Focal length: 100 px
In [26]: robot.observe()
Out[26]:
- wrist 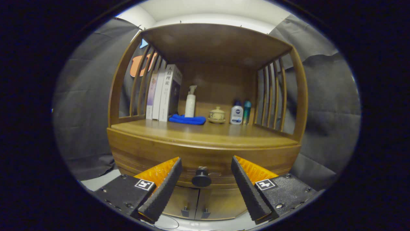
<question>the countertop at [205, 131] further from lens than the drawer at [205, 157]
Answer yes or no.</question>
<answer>Yes.</answer>
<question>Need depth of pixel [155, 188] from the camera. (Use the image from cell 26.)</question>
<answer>About 6.1 cm.</answer>
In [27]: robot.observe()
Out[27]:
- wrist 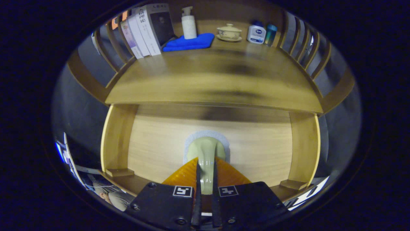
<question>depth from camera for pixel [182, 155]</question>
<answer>About 22.9 cm.</answer>
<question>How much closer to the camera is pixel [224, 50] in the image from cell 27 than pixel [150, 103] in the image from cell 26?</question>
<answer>17.2 cm.</answer>
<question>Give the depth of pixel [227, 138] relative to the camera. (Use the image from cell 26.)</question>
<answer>About 24.4 cm.</answer>
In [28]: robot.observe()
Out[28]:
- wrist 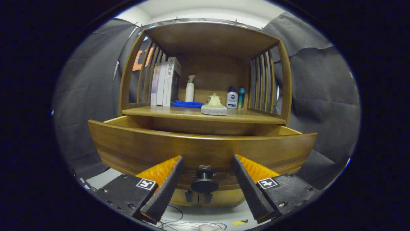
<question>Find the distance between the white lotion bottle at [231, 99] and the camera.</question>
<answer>About 55.7 cm.</answer>
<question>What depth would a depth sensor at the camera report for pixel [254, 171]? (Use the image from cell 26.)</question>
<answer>About 9.2 cm.</answer>
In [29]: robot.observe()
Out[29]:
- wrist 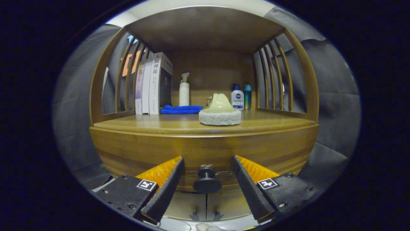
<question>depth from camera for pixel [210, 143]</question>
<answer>About 13.3 cm.</answer>
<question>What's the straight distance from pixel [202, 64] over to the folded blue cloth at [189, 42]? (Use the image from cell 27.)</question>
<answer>About 12.5 cm.</answer>
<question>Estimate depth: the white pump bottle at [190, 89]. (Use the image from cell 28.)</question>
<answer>About 54.2 cm.</answer>
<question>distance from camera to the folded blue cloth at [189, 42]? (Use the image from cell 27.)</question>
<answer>About 22.1 cm.</answer>
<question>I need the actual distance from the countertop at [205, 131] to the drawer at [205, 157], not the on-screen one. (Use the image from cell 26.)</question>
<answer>About 11.5 cm.</answer>
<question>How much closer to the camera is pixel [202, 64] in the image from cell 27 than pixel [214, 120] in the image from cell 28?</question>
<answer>7.0 cm.</answer>
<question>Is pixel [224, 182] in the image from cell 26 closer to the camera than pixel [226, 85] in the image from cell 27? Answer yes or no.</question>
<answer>No.</answer>
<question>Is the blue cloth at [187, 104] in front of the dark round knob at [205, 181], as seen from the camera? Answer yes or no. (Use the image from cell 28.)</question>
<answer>No.</answer>
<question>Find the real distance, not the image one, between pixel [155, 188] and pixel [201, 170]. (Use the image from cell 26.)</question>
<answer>About 12.7 cm.</answer>
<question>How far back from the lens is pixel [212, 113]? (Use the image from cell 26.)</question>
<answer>About 47.5 cm.</answer>
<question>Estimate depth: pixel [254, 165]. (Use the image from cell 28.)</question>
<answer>About 10.4 cm.</answer>
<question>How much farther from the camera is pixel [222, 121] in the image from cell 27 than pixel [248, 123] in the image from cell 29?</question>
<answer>9.0 cm.</answer>
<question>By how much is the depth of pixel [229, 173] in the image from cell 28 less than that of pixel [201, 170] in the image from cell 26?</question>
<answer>2.6 cm.</answer>
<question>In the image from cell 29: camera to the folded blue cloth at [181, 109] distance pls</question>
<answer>About 34.4 cm.</answer>
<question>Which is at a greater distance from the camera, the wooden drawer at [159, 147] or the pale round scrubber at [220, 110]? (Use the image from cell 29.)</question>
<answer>The pale round scrubber.</answer>
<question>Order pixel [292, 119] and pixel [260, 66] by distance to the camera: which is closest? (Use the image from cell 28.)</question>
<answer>Pixel [260, 66].</answer>
